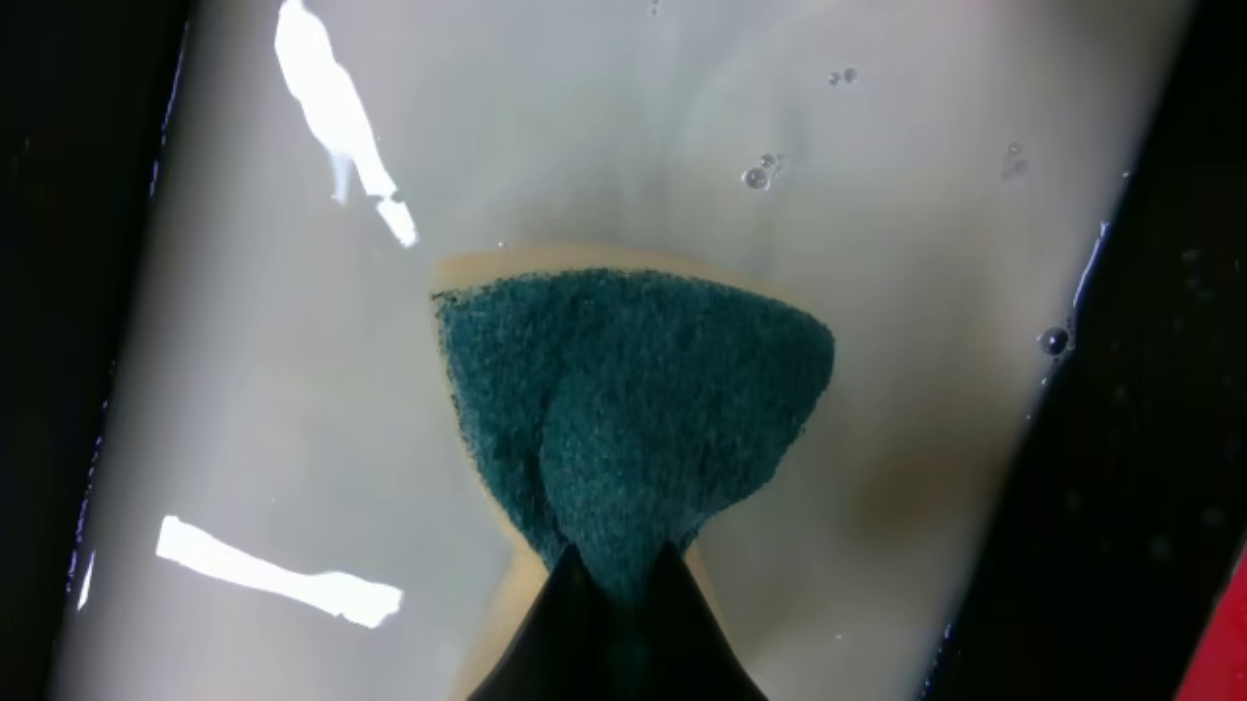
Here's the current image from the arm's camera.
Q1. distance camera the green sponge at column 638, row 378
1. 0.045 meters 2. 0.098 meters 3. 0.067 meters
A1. 2. 0.098 meters

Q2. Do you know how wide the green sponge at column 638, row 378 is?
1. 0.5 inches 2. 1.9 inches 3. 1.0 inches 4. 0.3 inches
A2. 2. 1.9 inches

